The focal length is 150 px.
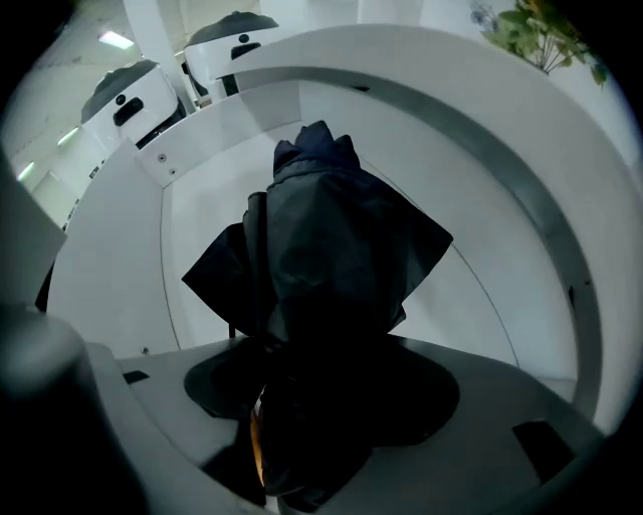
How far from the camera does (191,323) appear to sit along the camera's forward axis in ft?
0.654

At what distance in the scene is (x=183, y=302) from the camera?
21.4 cm

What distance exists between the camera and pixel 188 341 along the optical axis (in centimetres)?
18.7

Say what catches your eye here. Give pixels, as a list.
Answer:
- umbrella [323,241]

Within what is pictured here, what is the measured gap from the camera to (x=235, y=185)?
12.40 inches

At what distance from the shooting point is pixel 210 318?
20.2 cm
